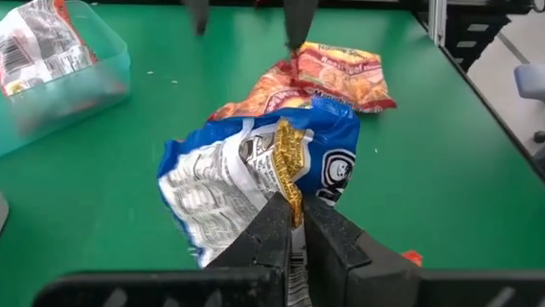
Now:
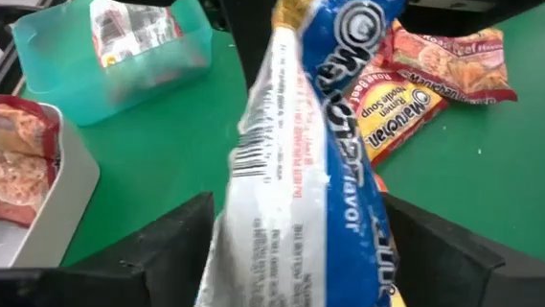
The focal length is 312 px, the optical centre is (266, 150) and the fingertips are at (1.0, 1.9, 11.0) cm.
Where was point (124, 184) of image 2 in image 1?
[38, 223]
